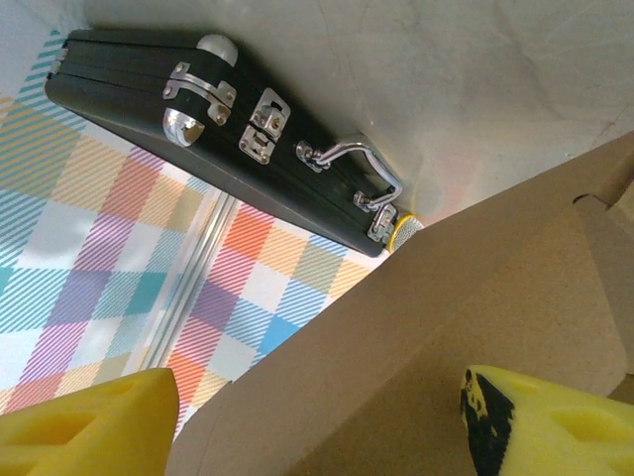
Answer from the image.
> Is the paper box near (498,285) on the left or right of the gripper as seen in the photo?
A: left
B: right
B
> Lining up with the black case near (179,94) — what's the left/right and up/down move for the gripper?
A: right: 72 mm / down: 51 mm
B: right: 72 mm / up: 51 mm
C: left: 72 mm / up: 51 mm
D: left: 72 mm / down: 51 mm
C
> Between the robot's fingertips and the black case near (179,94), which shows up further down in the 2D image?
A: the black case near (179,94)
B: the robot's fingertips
B
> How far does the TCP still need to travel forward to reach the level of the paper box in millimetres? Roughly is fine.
24 mm
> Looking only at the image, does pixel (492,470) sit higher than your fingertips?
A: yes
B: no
B
